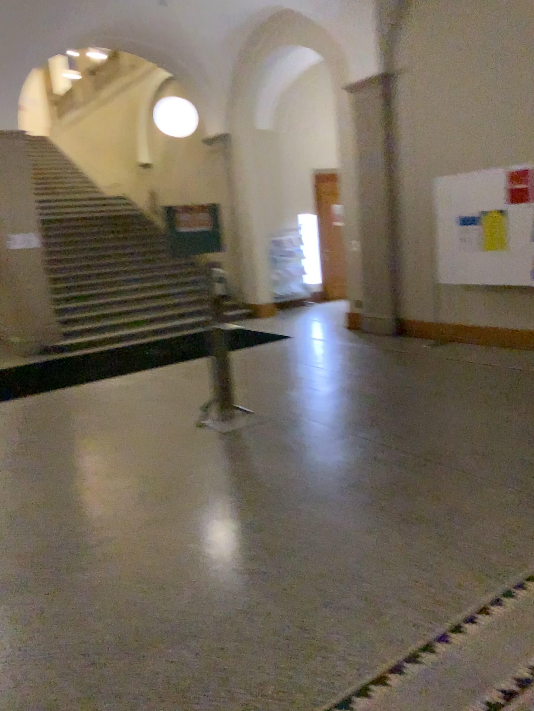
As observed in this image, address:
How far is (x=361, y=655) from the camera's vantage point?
214 cm

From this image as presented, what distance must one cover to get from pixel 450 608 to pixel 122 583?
4.74 feet

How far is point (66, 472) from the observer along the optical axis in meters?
4.13

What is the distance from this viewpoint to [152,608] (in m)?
2.51

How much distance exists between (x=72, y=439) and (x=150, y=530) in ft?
6.30

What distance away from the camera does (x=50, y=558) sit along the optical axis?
9.88ft

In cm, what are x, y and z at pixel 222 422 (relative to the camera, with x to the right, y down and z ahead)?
(-36, 61, 485)

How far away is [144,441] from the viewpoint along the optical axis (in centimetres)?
461

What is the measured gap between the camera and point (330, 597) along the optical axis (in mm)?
2482

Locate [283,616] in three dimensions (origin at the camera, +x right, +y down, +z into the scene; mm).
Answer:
(72, 1087, 2379)

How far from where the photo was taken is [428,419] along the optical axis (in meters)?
4.51

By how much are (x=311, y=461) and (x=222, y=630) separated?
1.72m

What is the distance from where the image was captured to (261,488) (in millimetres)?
3600

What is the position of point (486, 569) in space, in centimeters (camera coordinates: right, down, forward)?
(97, 97, 259)

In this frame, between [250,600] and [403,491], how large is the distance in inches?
48.8

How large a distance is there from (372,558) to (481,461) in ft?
4.36

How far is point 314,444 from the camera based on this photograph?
423cm
